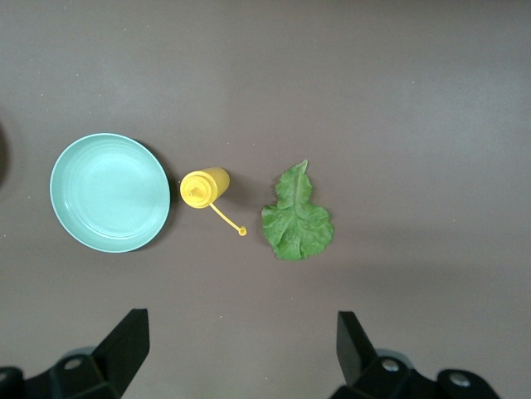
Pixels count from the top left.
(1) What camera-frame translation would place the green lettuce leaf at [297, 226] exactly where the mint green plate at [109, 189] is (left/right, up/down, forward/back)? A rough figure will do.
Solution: Left by 13 inches, up by 2 inches, back by 0 inches
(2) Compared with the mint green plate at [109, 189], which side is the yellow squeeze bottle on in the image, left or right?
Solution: Right
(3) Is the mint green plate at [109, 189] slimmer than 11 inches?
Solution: Yes
